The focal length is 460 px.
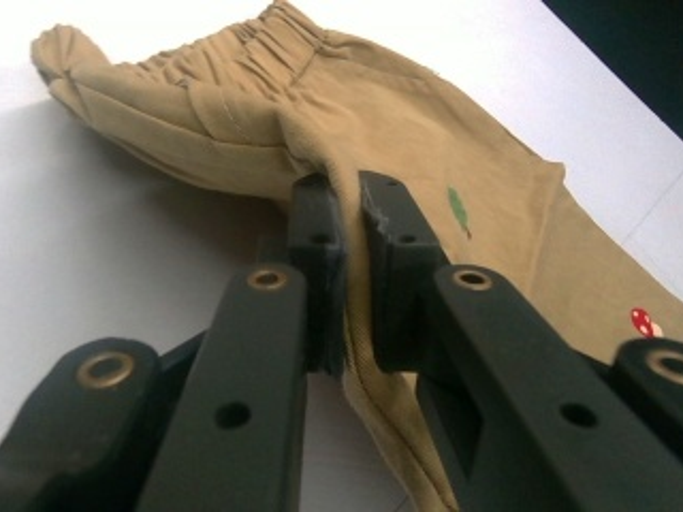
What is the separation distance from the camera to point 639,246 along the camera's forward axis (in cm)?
36.6

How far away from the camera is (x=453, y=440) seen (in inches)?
3.04

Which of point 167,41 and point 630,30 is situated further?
point 630,30

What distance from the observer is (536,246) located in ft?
0.943

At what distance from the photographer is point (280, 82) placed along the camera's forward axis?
0.253 metres

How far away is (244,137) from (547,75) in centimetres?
40.7

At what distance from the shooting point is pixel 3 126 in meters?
0.179

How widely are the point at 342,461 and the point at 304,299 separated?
119 millimetres

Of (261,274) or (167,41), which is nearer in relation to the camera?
(261,274)

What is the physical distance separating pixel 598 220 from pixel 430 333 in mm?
326

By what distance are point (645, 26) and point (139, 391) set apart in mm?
626

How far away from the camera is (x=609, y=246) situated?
33.3cm

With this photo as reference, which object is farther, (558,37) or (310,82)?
(558,37)

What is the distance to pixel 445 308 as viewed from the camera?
0.252 ft

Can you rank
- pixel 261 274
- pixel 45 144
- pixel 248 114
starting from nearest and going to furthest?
pixel 261 274
pixel 248 114
pixel 45 144

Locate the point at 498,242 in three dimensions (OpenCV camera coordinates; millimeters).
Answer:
(90, -8, 273)

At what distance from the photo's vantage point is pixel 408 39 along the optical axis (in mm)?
371

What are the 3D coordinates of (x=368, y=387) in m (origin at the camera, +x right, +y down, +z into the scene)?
(0.006, 0.029, 0.101)

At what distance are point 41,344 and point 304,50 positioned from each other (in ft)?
0.684

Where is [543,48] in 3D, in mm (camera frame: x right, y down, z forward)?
(204, -212, 481)

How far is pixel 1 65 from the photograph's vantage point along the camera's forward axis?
0.193 meters

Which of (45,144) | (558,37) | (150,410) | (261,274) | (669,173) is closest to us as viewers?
(150,410)

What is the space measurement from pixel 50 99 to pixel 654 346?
231 millimetres
